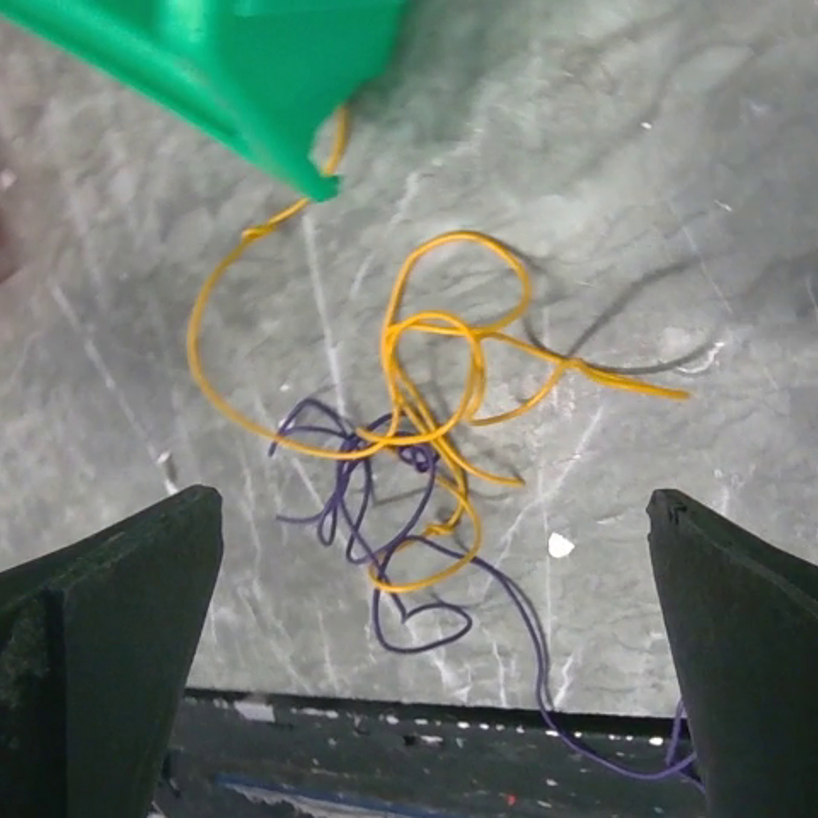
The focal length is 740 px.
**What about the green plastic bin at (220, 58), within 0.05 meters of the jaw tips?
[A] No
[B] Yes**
[A]

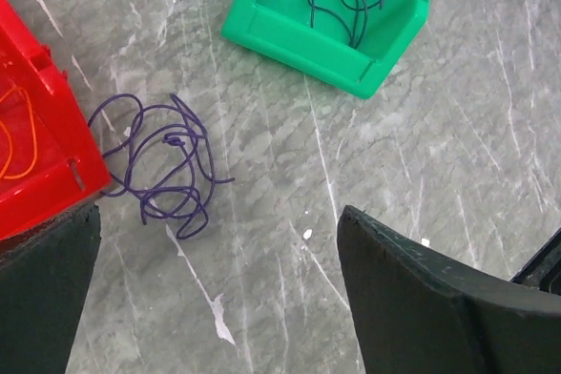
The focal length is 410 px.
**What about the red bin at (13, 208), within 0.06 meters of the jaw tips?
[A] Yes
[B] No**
[B]

